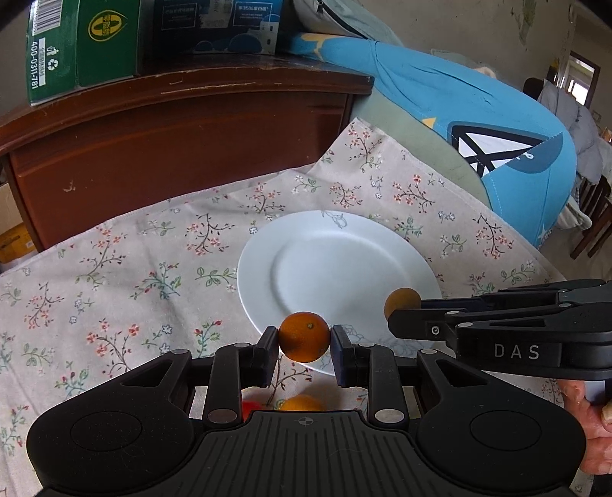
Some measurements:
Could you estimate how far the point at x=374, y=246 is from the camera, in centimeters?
32.2
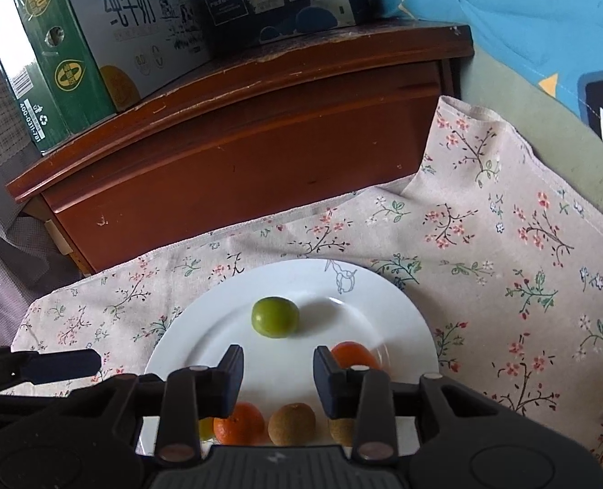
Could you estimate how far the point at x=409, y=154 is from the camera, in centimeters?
31.3
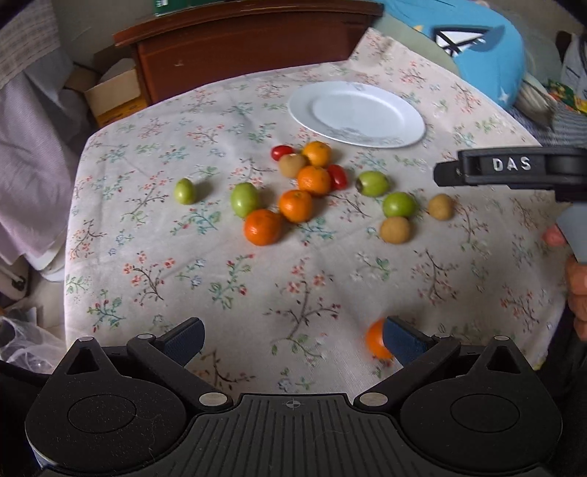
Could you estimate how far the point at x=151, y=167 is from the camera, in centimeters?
30.4
